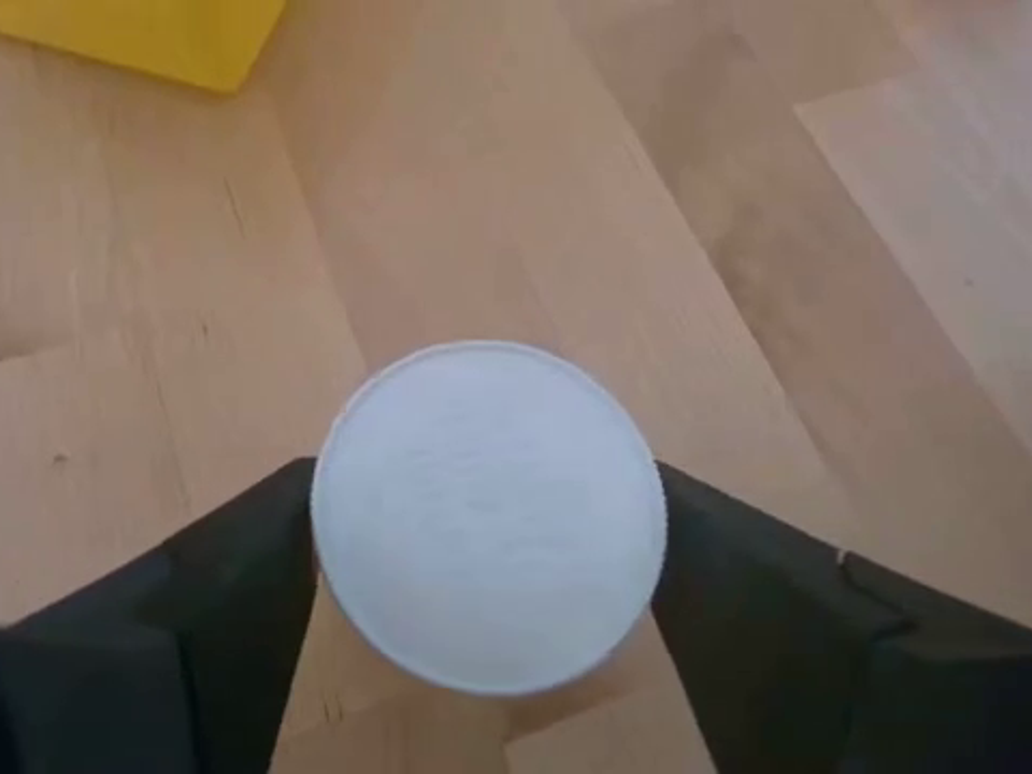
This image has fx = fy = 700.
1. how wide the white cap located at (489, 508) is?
5 centimetres
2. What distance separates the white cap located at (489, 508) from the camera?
10 centimetres
